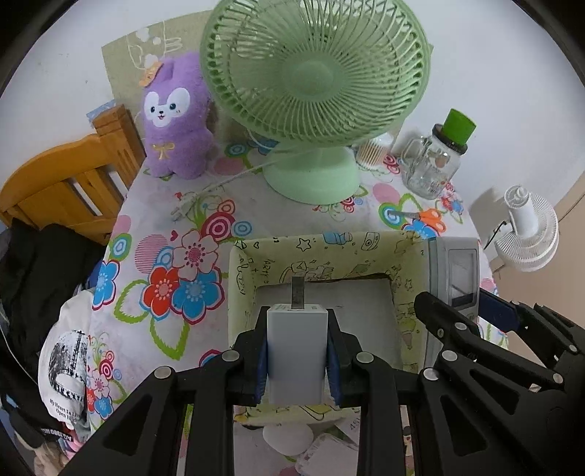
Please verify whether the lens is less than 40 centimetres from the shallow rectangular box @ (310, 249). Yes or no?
Yes.
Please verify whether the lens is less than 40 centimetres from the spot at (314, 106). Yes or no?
Yes.
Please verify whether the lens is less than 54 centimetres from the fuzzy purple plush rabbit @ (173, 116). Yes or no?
Yes.
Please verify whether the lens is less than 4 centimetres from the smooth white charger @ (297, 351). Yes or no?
No.
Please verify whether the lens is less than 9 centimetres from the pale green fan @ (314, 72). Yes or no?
No.
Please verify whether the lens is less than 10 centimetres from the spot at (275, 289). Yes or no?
No.
